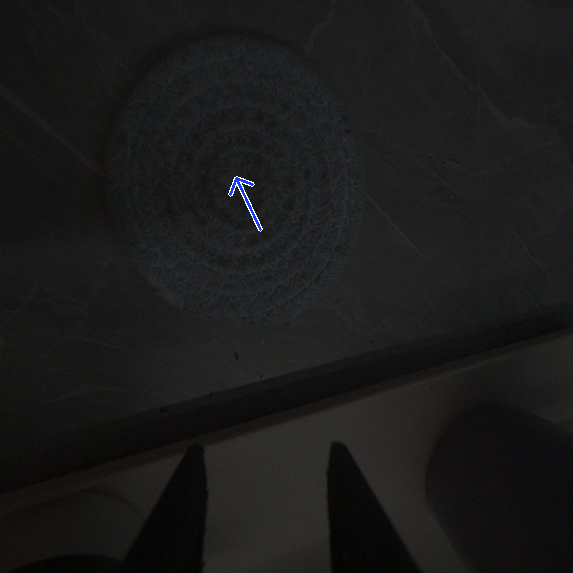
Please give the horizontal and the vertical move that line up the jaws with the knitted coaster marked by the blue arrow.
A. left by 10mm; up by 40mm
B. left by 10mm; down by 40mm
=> A
